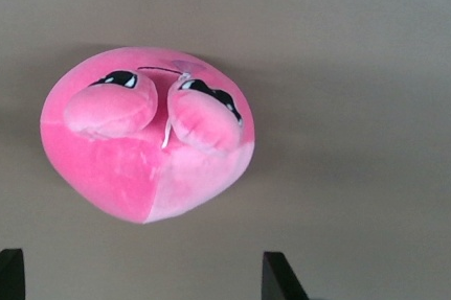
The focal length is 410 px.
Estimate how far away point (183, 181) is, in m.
0.30
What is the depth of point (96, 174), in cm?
30.6
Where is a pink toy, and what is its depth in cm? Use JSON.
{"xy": [126, 154], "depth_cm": 28.9}
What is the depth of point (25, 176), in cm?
44.7
